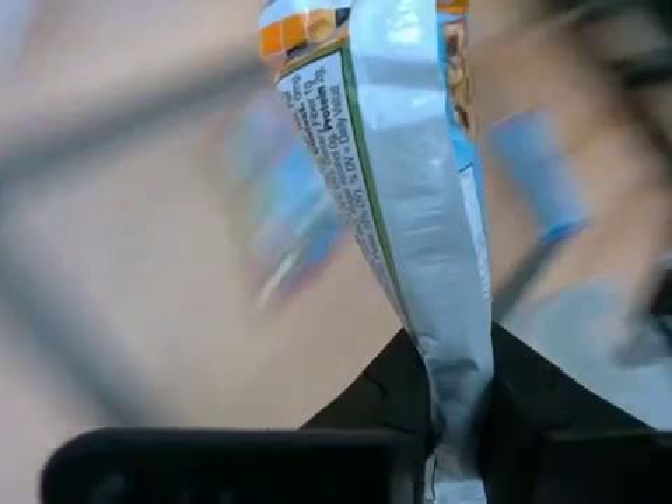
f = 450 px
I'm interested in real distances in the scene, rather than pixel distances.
**Question:** Next, the distance between the point at <114, 342> and the point at <146, 212>.
**Answer:** 90 millimetres

**Question:** Please report the distance between the lens and the point at <542, 454>.
**Answer:** 50 millimetres

**Question:** How far is the point at <466, 461> to the point at <25, 153>?
**Answer:** 333 millimetres

